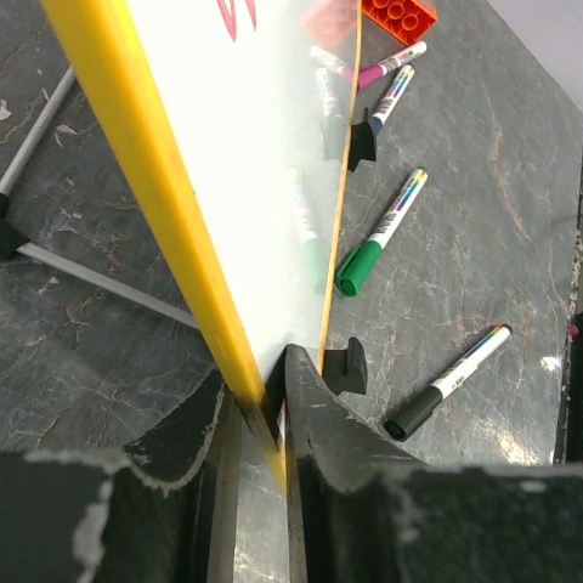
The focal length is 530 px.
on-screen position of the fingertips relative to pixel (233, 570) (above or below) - above
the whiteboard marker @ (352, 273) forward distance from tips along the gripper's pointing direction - 10.4 centimeters
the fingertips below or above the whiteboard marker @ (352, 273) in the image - below
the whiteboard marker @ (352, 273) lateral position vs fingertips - right: 4.6 centimeters
